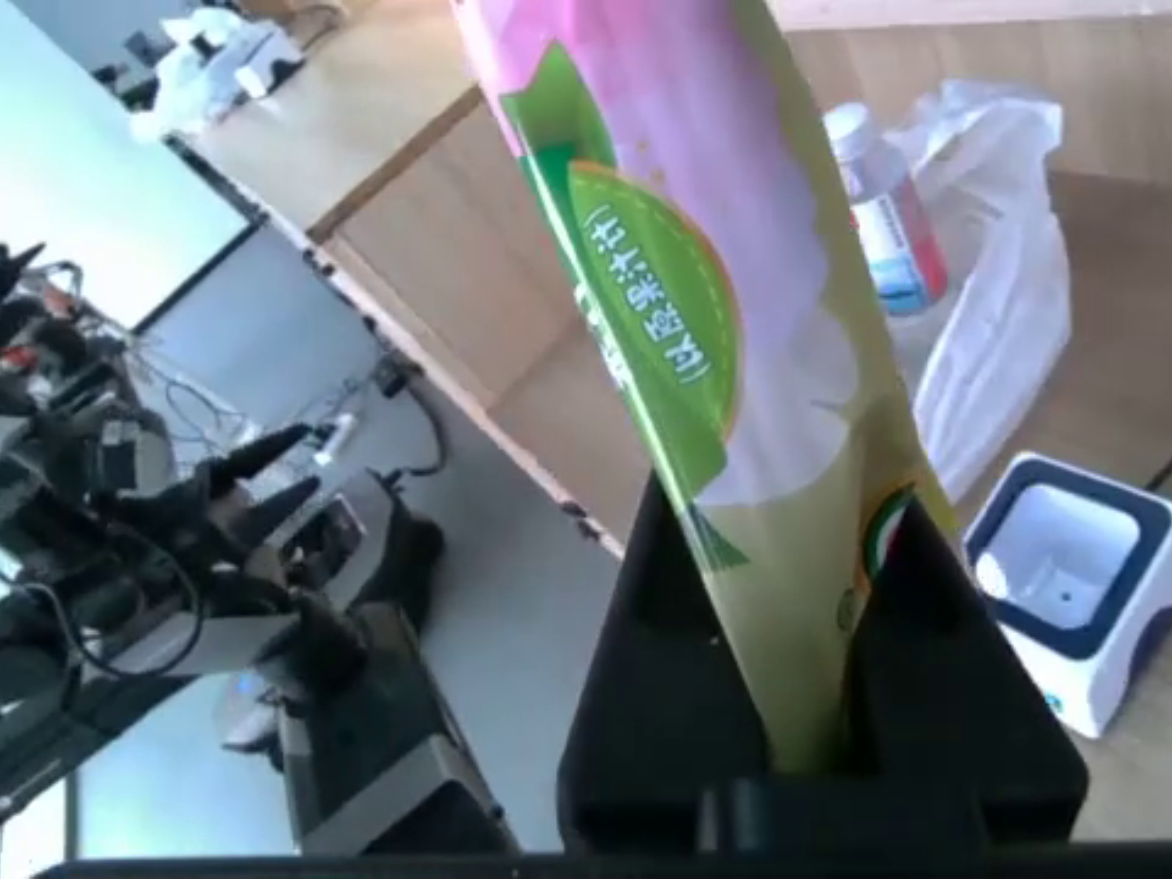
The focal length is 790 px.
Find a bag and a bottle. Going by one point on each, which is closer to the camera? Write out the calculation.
Bag: at (977, 137), depth: about 49.7 cm
Bottle: at (907, 267), depth: about 55.1 cm
Comparison: 49.7 < 55.1
Answer: bag
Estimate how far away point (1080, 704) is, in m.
0.367
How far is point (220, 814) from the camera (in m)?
1.650
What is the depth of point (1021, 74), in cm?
60.7
